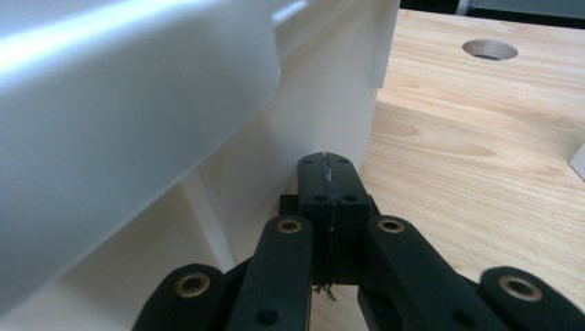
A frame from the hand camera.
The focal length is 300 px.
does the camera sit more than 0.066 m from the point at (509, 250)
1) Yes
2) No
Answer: 1
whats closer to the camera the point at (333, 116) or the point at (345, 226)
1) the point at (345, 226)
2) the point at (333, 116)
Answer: 1
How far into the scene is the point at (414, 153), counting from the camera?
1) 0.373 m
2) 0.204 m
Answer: 2
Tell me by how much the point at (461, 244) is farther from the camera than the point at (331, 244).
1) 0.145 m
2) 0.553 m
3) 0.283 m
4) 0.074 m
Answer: 4
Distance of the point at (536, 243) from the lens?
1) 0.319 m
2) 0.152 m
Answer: 2
